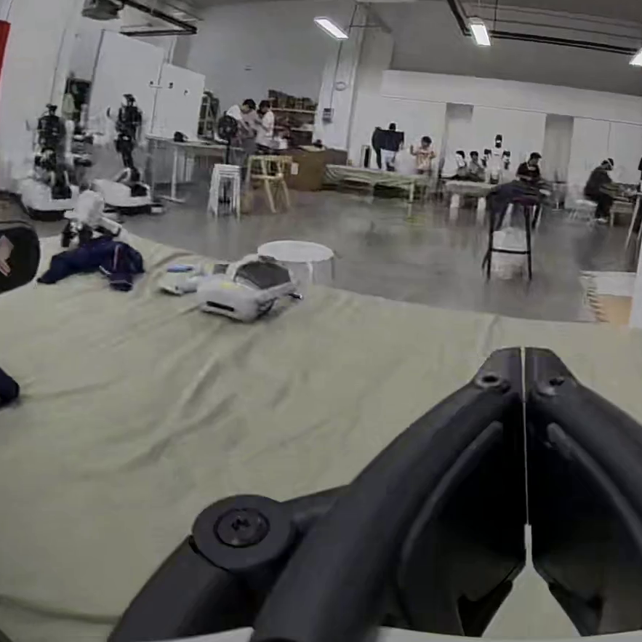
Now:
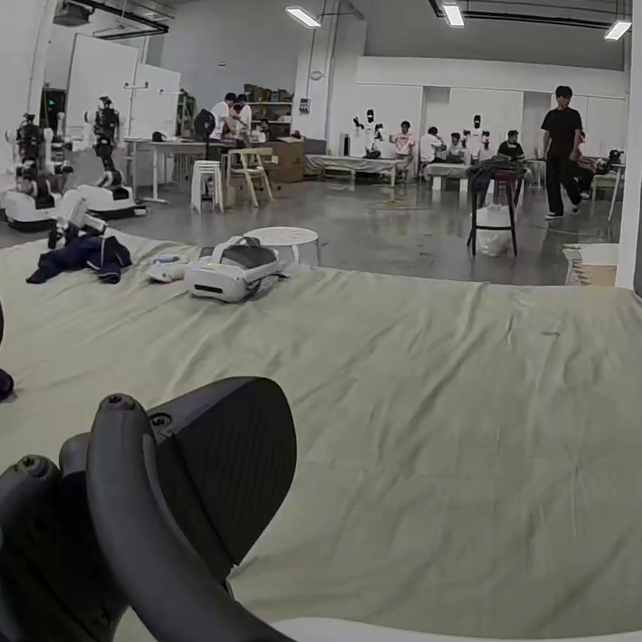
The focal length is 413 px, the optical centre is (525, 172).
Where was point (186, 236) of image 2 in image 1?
[201, 242]
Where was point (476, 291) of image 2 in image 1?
[490, 324]
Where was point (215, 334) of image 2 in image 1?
[225, 354]
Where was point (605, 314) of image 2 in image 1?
[618, 355]
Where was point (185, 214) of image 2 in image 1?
[202, 216]
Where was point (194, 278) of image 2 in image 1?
[206, 295]
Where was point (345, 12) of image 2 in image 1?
[373, 25]
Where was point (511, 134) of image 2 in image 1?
[532, 157]
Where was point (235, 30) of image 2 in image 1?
[263, 37]
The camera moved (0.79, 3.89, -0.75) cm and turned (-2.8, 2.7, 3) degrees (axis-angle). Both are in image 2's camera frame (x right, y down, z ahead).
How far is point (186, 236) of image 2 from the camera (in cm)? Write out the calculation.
In image 1: (201, 242)
Lens distortion: too large to triangulate
Estimated depth ≈ 256.7 cm
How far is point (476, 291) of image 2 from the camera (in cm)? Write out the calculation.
In image 1: (490, 324)
Lens distortion: too large to triangulate
Estimated depth ≈ 102.3 cm
